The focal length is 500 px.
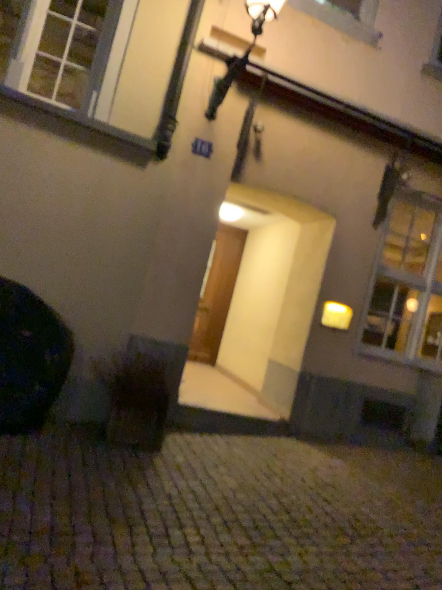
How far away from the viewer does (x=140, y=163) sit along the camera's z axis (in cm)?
494

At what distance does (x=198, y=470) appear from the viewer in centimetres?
399

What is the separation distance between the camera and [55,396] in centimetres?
447

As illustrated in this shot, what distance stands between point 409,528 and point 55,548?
256cm

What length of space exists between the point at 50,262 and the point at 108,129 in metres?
1.42

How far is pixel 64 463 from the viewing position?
373 centimetres

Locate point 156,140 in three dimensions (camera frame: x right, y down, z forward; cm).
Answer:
(-63, -147, 493)

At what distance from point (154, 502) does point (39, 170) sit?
3.13 m

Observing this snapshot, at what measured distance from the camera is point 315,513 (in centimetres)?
358

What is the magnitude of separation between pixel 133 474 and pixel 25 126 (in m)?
3.23

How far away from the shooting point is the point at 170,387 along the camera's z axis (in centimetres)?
458

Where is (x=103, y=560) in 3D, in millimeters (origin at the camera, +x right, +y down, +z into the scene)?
(-598, 1391, 2539)

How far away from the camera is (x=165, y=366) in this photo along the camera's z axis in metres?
4.57

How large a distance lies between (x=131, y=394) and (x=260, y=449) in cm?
133

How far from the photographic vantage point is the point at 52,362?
14.3ft

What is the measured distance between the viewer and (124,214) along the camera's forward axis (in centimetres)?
493

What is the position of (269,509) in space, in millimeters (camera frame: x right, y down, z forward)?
(348, 1564, 3512)
